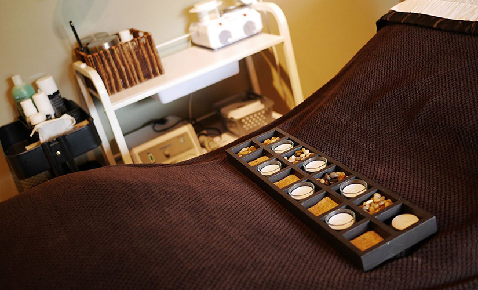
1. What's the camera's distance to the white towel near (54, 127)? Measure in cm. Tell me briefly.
Estimated at 216 centimetres.
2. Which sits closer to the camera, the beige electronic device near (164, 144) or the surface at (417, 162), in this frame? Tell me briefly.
The surface at (417, 162), it seems.
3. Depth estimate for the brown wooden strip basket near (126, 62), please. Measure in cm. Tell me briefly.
Estimated at 227 centimetres.
